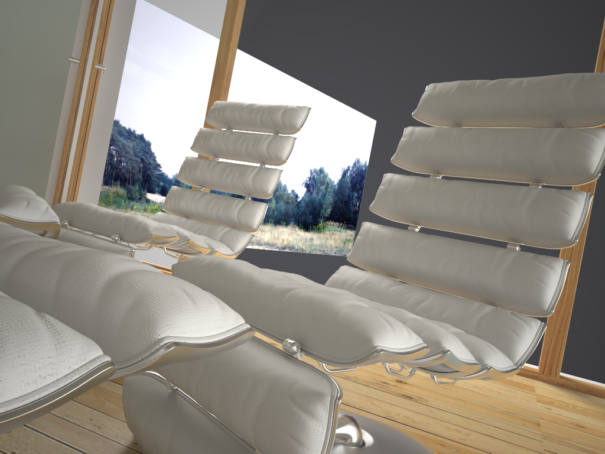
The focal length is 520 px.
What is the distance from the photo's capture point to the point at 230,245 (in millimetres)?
2039

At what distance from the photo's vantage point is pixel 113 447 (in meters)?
1.01

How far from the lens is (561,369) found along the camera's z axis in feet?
7.20

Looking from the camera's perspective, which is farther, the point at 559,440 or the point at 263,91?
the point at 263,91

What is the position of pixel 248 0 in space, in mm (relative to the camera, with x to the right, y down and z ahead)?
(-299, -1164, 2900)

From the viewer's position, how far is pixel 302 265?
2668 millimetres

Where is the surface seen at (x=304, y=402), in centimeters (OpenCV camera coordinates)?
(0, 24, 65)

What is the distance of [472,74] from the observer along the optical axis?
7.93 ft

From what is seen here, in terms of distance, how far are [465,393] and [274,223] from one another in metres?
1.30

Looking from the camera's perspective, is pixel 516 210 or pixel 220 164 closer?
pixel 516 210

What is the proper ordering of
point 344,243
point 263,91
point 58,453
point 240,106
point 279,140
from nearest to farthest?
point 58,453
point 279,140
point 240,106
point 344,243
point 263,91

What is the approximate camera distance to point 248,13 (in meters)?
2.89

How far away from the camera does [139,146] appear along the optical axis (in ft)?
59.6

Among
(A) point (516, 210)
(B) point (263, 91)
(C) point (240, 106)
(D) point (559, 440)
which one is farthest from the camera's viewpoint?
(B) point (263, 91)

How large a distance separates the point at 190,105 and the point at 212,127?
17.5 m

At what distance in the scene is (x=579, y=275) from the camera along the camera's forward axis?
7.20 feet

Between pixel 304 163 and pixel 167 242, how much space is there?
3.66 feet

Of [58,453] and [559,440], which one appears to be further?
[559,440]

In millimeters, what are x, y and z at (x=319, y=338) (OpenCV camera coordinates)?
(25, 185, 761)

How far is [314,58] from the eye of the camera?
272cm

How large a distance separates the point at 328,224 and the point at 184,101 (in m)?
17.8

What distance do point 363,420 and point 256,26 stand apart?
225 cm

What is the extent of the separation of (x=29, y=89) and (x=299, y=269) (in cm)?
209
